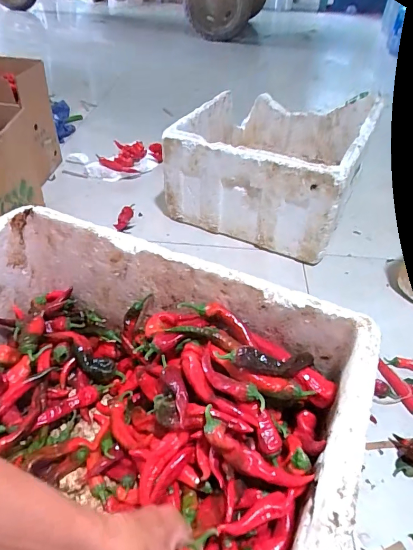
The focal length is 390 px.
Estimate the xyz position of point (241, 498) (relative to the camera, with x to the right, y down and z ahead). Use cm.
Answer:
(4.1, 26.0, 45.0)

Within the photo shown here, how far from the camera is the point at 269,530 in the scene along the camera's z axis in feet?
1.414

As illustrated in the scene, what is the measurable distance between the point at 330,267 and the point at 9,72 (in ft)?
3.360

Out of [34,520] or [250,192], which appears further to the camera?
[250,192]

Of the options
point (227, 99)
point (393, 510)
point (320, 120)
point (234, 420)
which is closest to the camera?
point (234, 420)

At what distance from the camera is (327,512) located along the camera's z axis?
323 mm

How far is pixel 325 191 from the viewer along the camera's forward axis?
0.839 meters

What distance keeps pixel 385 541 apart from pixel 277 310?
1.142 ft

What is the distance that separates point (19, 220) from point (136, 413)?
1.177ft

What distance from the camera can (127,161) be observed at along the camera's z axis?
1.214 metres

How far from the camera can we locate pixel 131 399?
0.597 m

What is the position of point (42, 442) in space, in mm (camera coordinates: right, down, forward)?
(-232, 237, 547)

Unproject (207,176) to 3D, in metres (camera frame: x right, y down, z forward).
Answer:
(0.002, -0.241, 0.943)

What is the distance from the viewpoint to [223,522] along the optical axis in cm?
39.6

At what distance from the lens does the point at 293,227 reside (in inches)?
36.58

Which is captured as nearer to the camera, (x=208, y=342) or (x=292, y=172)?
(x=208, y=342)

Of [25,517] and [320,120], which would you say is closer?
[25,517]

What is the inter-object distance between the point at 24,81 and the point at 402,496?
1246 millimetres

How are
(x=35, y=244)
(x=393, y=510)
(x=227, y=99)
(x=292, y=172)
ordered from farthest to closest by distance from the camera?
(x=227, y=99) → (x=292, y=172) → (x=35, y=244) → (x=393, y=510)

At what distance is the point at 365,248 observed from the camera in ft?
3.474

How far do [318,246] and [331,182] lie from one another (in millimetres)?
165

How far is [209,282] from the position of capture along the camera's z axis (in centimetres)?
55.4
